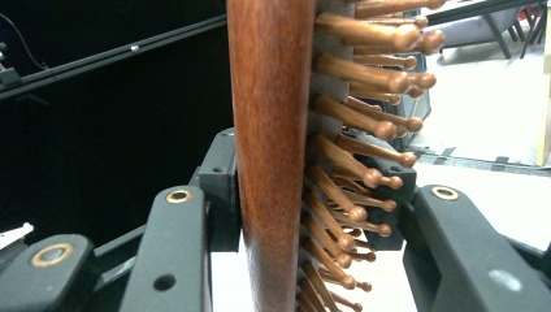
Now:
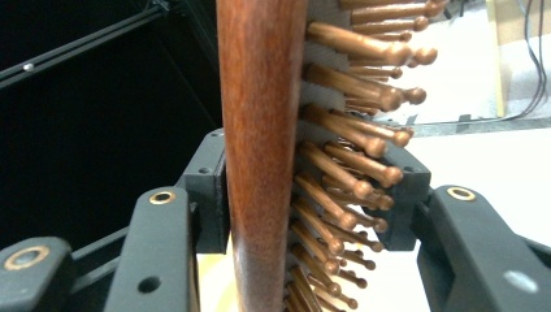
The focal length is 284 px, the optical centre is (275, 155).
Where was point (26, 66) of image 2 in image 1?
[133, 47]
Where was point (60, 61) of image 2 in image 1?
[157, 46]
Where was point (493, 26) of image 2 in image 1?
[546, 79]
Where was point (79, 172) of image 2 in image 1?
[150, 140]
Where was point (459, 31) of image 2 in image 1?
[514, 73]
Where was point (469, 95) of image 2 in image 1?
[511, 139]
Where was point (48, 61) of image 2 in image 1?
[149, 45]
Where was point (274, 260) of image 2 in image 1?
moved
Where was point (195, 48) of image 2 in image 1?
hidden
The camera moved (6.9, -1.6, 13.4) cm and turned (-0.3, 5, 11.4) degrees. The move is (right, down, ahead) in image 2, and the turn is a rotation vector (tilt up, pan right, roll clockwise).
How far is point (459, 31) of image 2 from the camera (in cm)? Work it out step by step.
Match in image 1: (514, 73)
Lens distortion: small
With the camera's turn undone = (514, 73) rotated by (0.3, -5, -11.4) degrees = (456, 36)
Shift in y = 36 − 31 = 5 px, too small to triangulate
Depth ≈ 229.6 cm
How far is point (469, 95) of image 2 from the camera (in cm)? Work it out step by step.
Match in image 1: (511, 139)
Lens distortion: small
With the camera's turn undone = (511, 139) rotated by (0.3, -5, -11.4) degrees = (465, 98)
Shift in x = 465 − 469 = -4 px, too small to triangulate
Depth ≈ 153.1 cm
